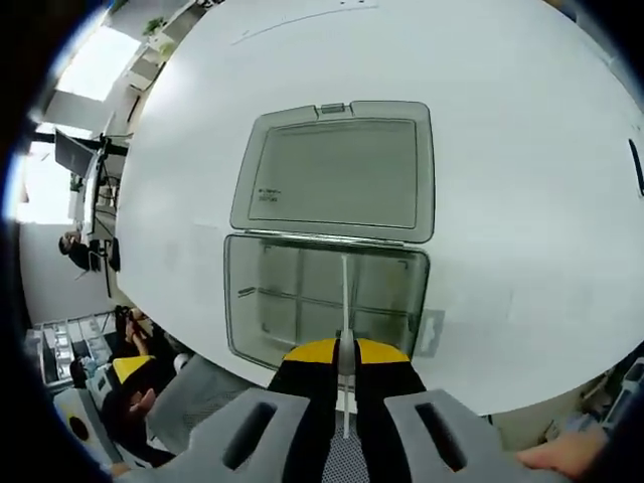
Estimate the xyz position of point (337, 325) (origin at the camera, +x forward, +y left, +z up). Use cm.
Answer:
(19.0, 0.1, -7.5)

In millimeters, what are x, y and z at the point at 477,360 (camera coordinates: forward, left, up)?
(154, -137, -114)

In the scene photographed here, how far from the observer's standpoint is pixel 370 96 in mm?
175

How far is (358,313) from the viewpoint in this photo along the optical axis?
0.604ft

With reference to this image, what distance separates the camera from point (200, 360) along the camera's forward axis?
0.248 metres

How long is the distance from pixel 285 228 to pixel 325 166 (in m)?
0.062

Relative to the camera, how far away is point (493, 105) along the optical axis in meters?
0.140

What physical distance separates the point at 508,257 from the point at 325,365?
0.177 meters

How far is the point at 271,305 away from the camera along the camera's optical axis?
0.681 ft

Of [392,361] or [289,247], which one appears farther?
[289,247]

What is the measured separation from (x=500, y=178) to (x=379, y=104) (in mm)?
127

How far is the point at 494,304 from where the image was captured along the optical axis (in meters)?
0.151

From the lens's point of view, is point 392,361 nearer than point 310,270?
Yes

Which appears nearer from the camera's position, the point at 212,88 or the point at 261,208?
the point at 261,208

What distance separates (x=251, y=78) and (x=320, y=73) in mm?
115

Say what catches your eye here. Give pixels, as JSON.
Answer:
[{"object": "clear plastic box", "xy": [322, 302]}]

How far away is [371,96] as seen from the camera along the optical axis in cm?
17.4

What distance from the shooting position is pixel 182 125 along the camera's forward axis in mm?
258
